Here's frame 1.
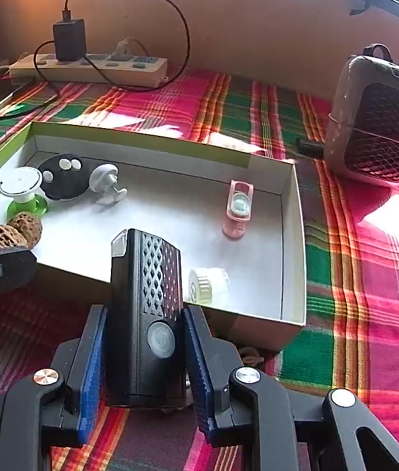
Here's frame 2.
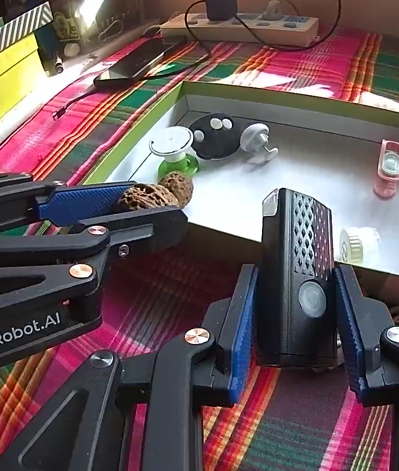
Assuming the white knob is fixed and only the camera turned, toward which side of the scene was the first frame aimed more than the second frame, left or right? Right.
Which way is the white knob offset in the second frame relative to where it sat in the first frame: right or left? Right.
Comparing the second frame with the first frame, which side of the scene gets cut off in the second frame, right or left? Right.
